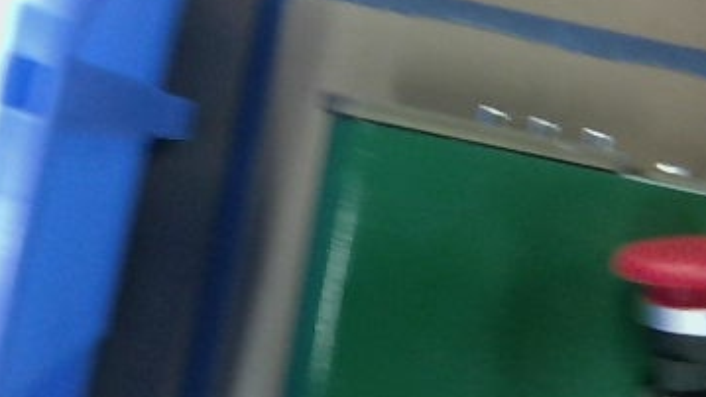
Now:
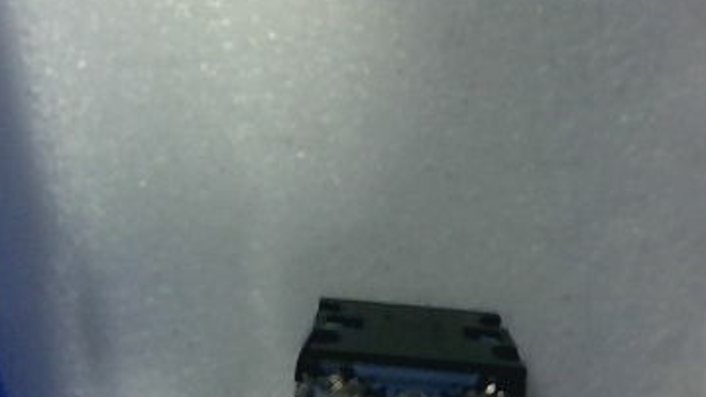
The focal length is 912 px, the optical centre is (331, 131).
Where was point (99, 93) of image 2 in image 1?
out of view
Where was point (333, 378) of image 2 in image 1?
out of view
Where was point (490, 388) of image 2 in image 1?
out of view
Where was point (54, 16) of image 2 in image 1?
out of view
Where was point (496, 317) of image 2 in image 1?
out of view
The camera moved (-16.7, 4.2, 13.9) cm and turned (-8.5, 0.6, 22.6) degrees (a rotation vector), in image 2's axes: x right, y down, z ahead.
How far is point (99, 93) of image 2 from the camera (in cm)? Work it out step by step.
Same point in image 1: out of view, so can't triangulate
Depth by eye: about 16.1 cm
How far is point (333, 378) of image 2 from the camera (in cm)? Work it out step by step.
Same point in image 1: out of view, so can't triangulate
Depth by eye: about 13.9 cm
